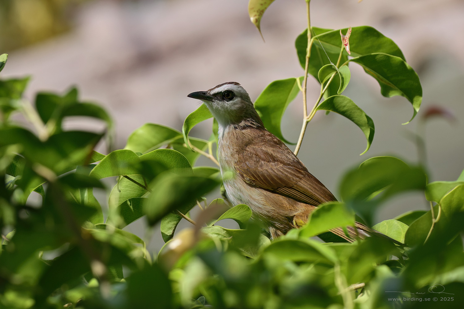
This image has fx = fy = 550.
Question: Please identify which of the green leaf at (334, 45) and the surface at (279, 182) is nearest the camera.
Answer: the green leaf at (334, 45)

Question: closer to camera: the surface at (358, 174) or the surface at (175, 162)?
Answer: the surface at (358, 174)

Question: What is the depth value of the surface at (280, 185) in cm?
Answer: 43.9 cm

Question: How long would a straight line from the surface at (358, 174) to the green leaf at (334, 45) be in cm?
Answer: 14.2 cm

